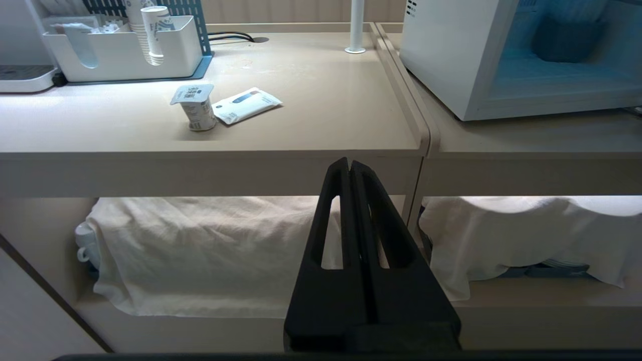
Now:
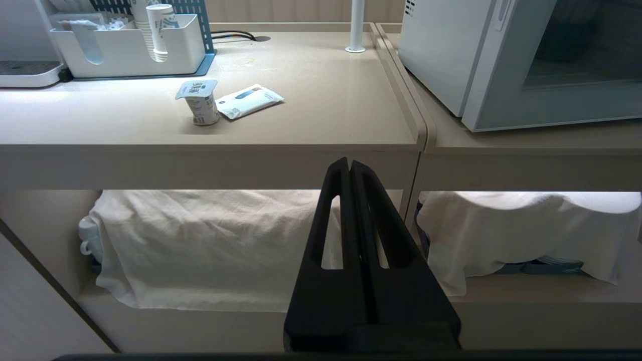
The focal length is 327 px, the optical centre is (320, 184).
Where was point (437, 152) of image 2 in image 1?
[441, 156]
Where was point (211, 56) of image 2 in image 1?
[209, 58]
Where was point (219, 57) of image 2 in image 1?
[217, 59]
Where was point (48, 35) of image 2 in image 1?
[41, 39]
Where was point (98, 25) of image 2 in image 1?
[91, 28]
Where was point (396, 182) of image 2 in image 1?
[398, 188]
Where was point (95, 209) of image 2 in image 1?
[92, 215]
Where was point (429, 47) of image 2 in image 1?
[431, 48]
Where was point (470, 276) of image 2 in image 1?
[473, 280]
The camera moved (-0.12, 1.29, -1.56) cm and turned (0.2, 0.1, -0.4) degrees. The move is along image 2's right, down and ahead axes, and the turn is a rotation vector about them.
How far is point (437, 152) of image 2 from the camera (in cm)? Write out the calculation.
Same point in image 1: (441, 156)
Lens distortion: small
Corrected for the turn = (441, 156) rotated by (-0.2, -0.1, 0.4) degrees = (441, 158)
Parallax in y = 158 - 152 = 6 px, too small to triangulate
Depth by eye: about 53.4 cm
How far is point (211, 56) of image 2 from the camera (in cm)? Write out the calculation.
Same point in image 1: (209, 58)
Lens distortion: small
Corrected for the turn = (209, 58) rotated by (-0.2, -0.1, 0.4) degrees = (209, 58)
Parallax in x = 209 - 211 = -2 px, too small to triangulate
Depth by eye: about 85.9 cm
